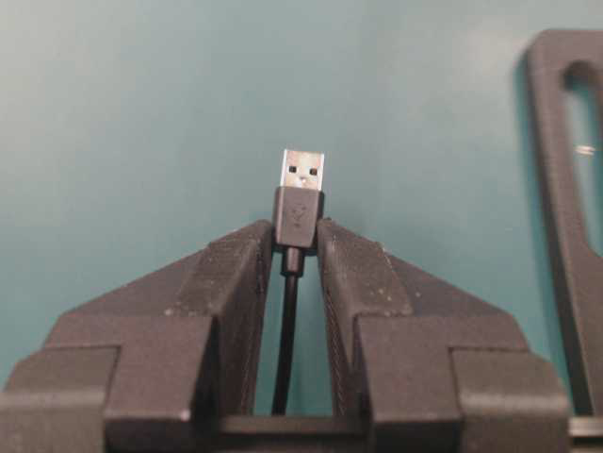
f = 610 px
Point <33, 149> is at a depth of 212mm.
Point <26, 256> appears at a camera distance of 194mm.
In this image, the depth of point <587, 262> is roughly 198mm.
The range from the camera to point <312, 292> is 203mm.
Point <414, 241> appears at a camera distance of 215mm.
